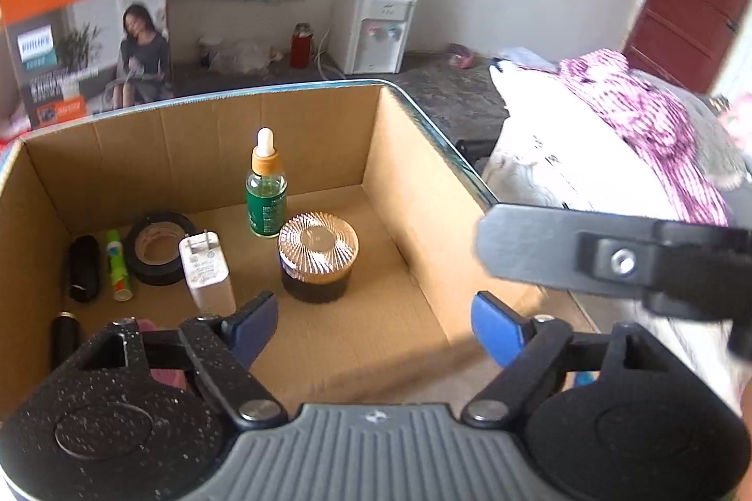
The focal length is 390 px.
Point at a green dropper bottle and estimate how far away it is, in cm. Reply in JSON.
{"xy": [266, 191], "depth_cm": 28.7}
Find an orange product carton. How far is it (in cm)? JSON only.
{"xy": [87, 9], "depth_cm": 62.3}
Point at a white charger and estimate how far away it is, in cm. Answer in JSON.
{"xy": [206, 271], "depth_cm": 23.4}
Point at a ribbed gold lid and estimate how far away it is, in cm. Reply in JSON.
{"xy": [318, 258], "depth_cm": 26.4}
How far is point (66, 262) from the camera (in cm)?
25.4
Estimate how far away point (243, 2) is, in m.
1.370
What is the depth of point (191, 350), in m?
0.080
